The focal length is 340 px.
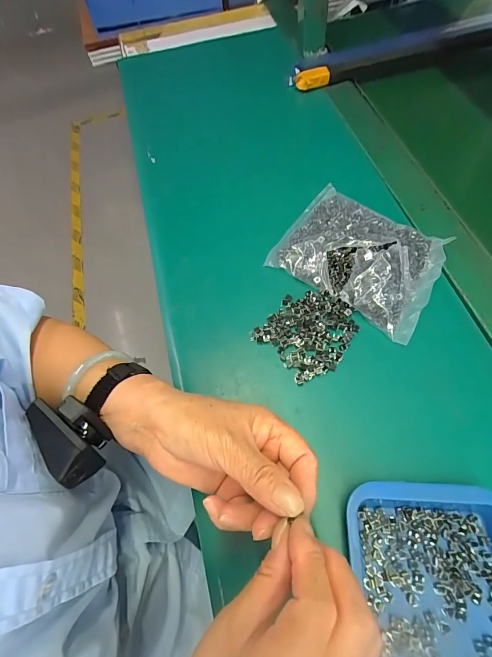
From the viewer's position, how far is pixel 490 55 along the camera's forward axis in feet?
1.884

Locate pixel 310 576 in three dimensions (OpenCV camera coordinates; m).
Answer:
(0.030, 0.114, 0.157)

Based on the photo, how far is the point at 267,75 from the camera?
0.777 metres

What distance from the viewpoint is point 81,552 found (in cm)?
21.8

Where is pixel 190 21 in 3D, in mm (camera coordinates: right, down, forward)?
(-101, -565, 628)

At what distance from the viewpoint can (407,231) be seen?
0.365m

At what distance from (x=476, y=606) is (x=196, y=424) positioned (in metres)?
0.233

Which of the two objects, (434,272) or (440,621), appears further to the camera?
(434,272)

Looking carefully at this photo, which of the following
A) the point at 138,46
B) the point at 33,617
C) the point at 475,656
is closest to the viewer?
the point at 33,617

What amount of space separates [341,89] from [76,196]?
4.691 feet

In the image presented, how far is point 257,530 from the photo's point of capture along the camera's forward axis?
0.197 m

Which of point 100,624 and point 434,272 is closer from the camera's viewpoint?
point 100,624

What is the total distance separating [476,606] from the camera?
236 millimetres

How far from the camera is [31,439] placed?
24.4 centimetres

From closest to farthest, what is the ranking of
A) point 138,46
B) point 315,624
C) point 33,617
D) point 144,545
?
point 315,624 < point 33,617 < point 144,545 < point 138,46

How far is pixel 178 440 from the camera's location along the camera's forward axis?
21.6 cm

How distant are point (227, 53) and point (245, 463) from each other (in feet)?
2.619

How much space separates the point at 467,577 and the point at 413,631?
2.12 inches

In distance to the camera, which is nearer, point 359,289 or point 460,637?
point 460,637

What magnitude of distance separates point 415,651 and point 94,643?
0.692 feet

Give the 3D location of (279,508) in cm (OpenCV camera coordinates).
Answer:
(1.9, 10.2, 19.2)

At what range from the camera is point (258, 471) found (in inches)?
7.95

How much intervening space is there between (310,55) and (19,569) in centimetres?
72.8
